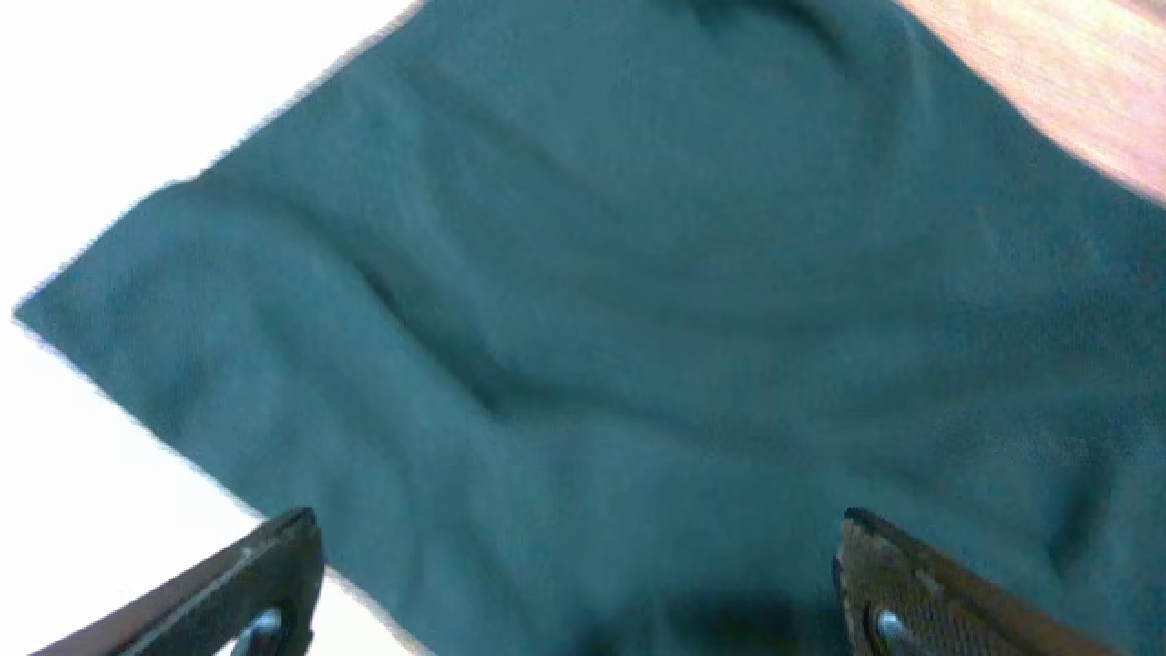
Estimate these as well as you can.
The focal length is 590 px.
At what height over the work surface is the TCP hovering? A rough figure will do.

15 centimeters

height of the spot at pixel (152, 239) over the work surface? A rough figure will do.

0 centimeters

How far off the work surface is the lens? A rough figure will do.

24 centimeters

